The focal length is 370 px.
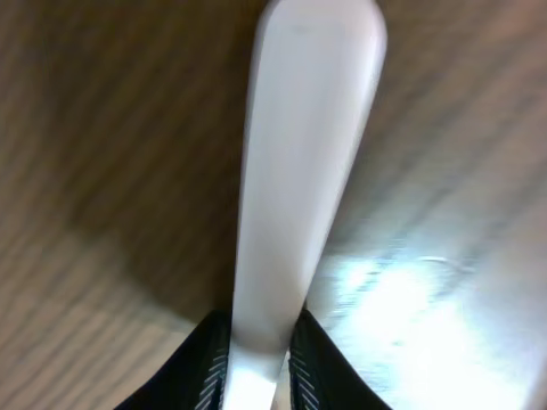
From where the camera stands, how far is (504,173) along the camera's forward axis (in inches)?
3.14

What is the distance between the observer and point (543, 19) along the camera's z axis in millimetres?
69

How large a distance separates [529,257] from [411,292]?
27 mm

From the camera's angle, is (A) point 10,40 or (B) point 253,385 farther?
(B) point 253,385

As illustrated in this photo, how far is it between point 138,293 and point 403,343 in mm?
69

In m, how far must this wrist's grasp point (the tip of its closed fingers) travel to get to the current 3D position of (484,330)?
0.06

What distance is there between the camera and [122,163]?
8.0 centimetres

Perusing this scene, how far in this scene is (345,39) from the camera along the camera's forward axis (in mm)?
64

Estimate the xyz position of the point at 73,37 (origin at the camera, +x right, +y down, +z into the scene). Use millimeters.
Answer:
(-40, -33, 71)

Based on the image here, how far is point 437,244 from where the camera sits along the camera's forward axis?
8.6 centimetres

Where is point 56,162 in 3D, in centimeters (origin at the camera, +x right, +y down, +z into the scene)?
(-4.9, -1.0, 8.0)

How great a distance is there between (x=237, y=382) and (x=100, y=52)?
0.09 meters

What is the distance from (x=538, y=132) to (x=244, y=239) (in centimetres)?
6.4

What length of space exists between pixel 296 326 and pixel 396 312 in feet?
0.08

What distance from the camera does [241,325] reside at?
0.09 m

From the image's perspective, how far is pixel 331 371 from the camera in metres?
0.07

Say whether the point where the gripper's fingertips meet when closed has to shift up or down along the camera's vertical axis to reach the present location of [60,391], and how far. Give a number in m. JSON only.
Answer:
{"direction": "down", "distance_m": 0.021}

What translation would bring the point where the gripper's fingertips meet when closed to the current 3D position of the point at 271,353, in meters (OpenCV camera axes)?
(0.004, 0.003, -0.001)

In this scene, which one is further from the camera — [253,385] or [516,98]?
[253,385]

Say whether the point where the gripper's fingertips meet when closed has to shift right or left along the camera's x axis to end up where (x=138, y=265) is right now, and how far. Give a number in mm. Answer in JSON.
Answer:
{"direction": "left", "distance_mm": 29}

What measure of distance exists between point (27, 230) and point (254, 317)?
0.06 m

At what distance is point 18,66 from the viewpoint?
7.3 centimetres

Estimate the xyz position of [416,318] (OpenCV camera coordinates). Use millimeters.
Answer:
(35, 28, 92)

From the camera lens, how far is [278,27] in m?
0.07
